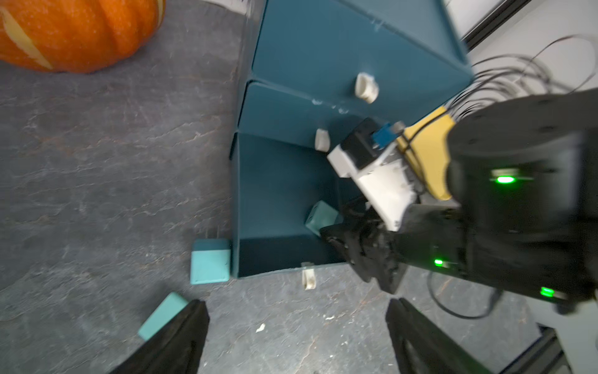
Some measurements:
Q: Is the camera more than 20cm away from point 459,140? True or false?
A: false
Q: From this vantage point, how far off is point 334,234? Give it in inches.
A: Roughly 9.9in from the viewpoint.
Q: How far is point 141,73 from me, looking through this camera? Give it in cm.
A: About 29.4cm.
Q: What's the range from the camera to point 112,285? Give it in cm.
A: Looks like 21.2cm.
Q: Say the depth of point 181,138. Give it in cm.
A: 28.7cm or so.
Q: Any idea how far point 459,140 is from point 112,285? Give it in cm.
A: 31.8cm
